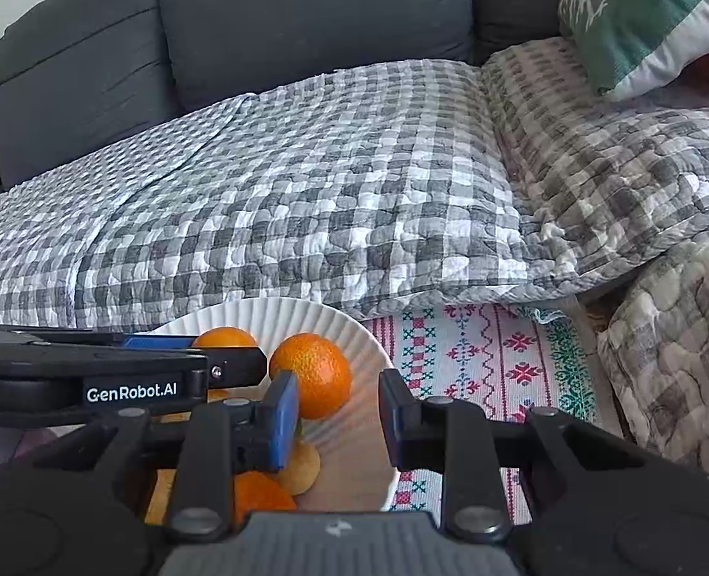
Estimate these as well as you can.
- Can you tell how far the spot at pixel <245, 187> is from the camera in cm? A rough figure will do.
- about 38 centimetres
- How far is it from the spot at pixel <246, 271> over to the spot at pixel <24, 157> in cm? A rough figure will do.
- about 97 centimetres
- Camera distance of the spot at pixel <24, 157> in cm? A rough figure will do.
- about 91 centimetres
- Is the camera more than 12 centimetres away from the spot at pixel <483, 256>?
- yes
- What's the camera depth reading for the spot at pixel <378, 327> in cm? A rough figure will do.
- about 29 centimetres
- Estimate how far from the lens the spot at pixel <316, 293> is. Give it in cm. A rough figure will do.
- about 29 centimetres
